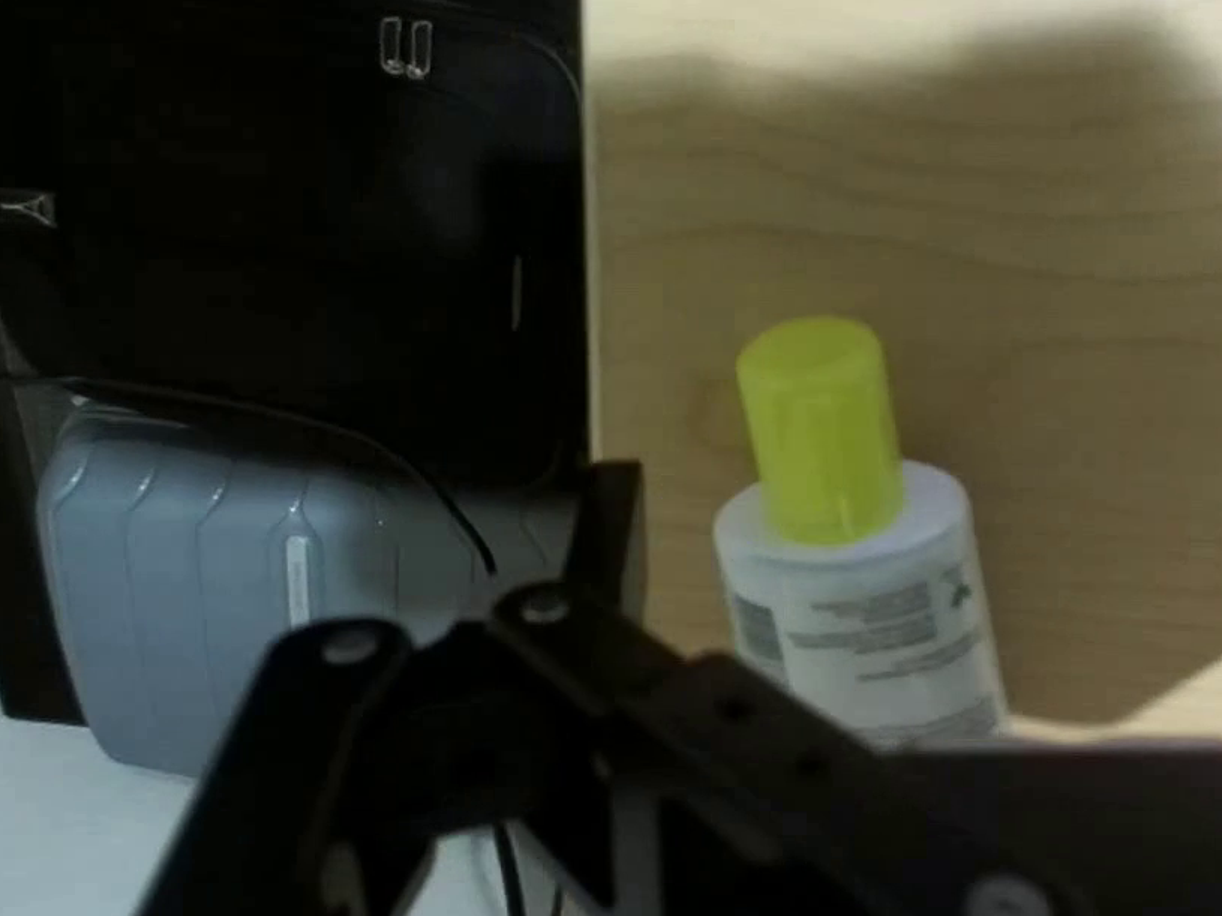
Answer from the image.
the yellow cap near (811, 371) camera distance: 15.6 centimeters.
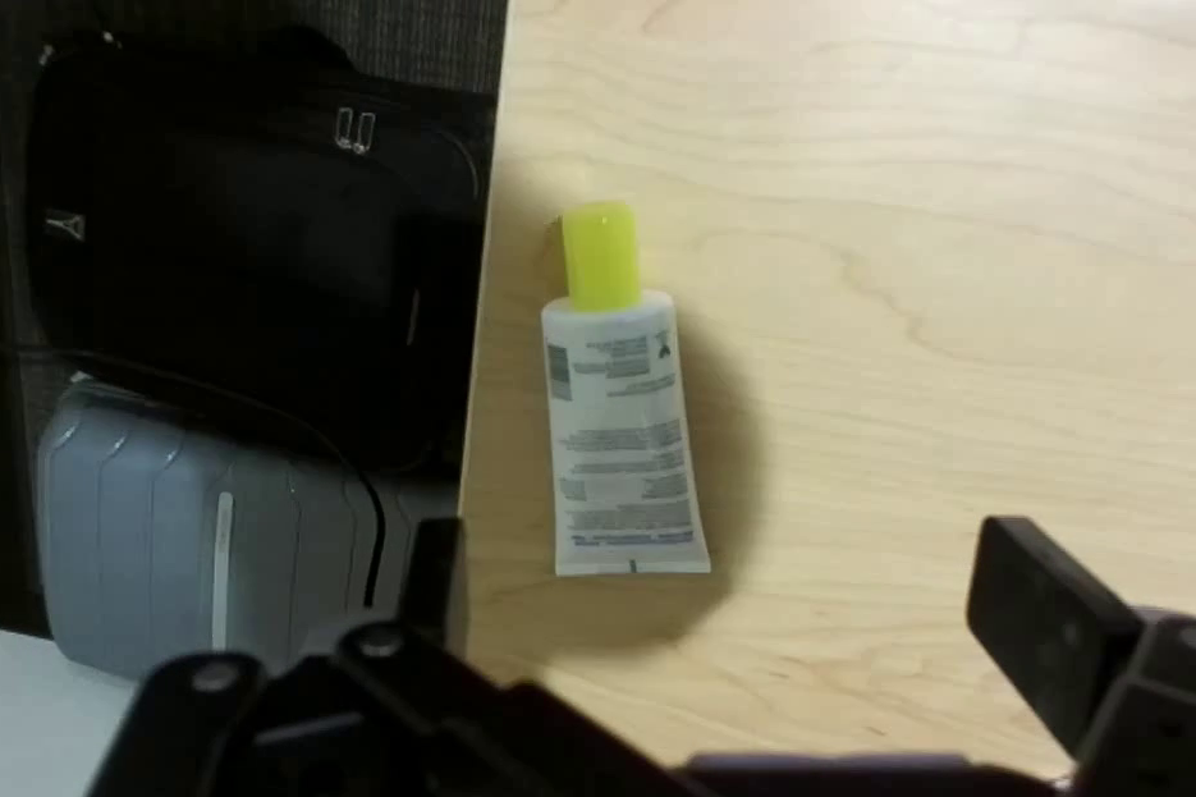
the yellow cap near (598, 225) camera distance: 26.9 centimeters.
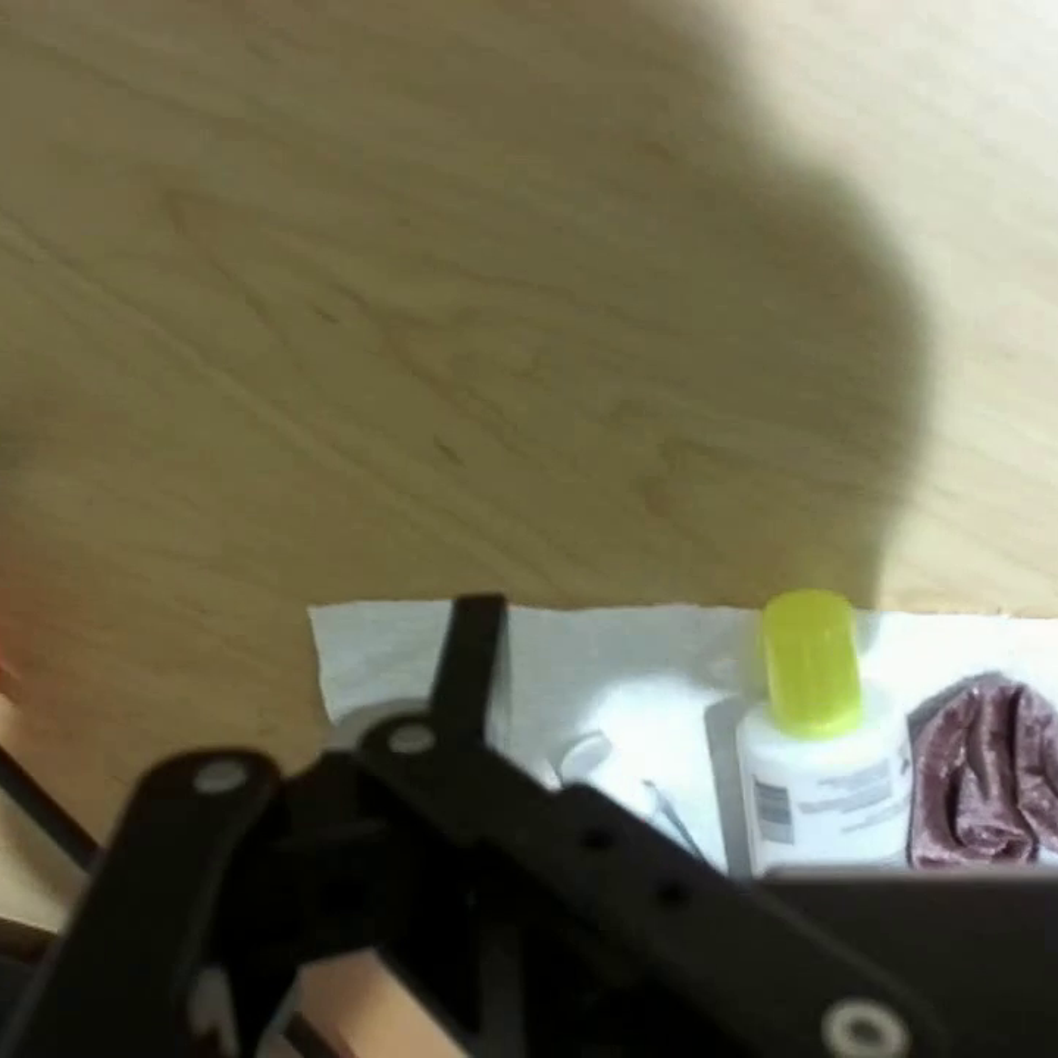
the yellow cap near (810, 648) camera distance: 24.7 centimeters.
